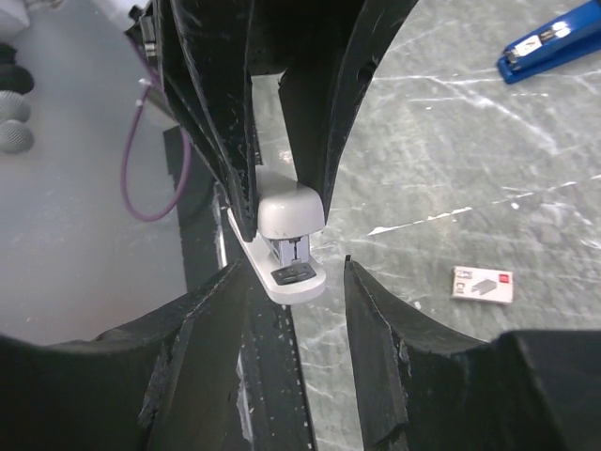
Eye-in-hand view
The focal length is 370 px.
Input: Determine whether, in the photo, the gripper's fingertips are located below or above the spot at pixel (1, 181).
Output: Below
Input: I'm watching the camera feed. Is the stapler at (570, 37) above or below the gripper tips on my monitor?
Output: Above
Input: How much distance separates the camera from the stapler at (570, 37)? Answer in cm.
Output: 36.1 centimeters
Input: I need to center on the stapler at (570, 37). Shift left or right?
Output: Right
